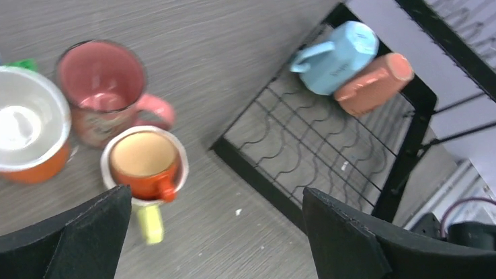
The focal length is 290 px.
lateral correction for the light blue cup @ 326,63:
right
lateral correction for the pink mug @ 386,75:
right
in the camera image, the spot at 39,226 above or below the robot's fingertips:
below
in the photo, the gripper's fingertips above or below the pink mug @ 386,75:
below
